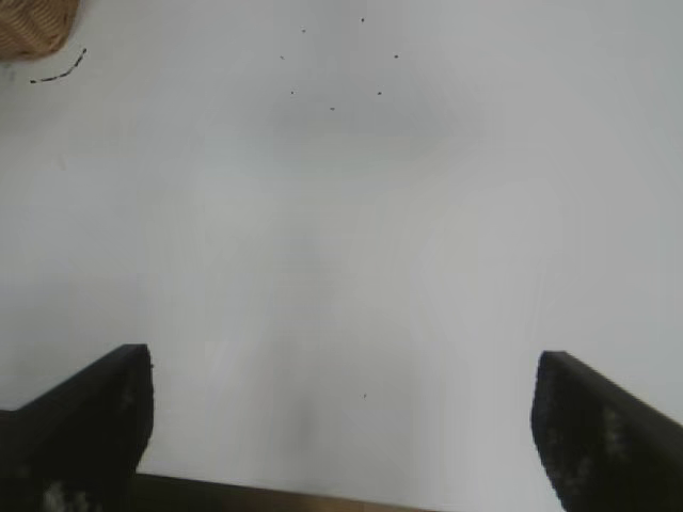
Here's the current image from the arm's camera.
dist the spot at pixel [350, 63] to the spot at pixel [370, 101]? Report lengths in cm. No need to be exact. My estimate is 4cm.
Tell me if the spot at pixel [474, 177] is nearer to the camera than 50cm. Yep.
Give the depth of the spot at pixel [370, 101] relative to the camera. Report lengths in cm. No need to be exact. Looks like 41cm.
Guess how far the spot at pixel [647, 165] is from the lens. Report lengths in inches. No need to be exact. Estimated at 15in.
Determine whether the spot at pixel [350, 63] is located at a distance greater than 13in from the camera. Yep.
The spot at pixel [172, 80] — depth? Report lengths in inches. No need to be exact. That's 17in.
